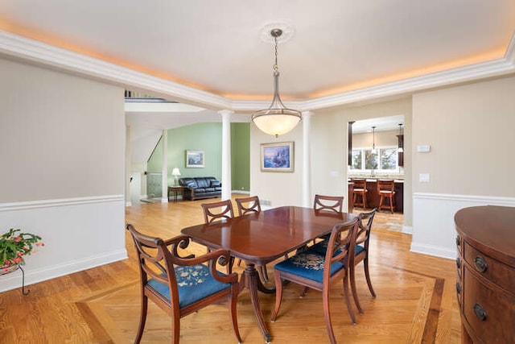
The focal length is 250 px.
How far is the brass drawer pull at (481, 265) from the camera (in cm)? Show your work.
Edge pixels: (481, 256), (481, 272)
Physical size ≈ 6.3 cm
Size in the image = 272 − 256 = 16 px
Depth = focal length × physical size / size in the image = 250 × 6.3 / 16 = 98.4 cm
